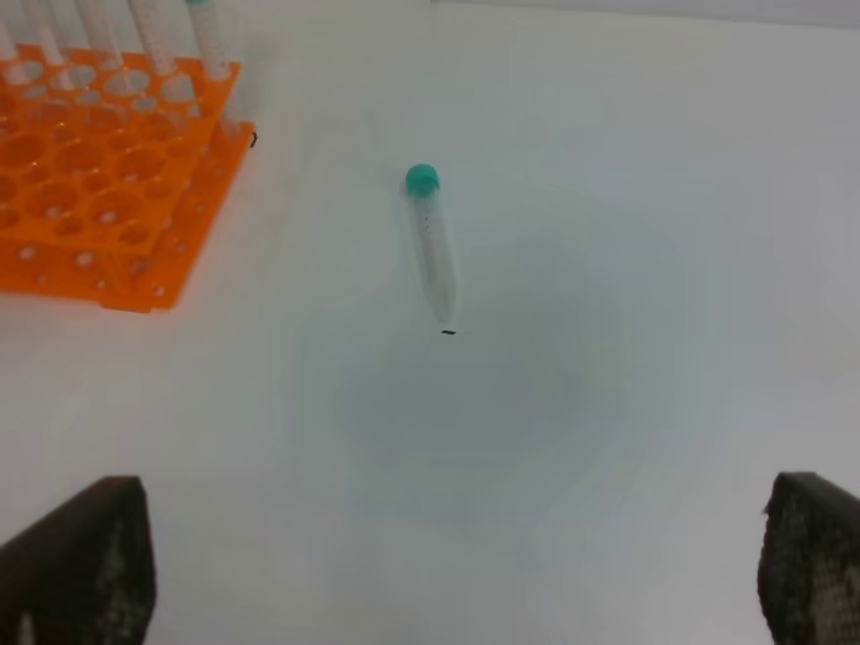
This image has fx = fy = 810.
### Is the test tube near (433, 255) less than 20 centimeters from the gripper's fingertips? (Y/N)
N

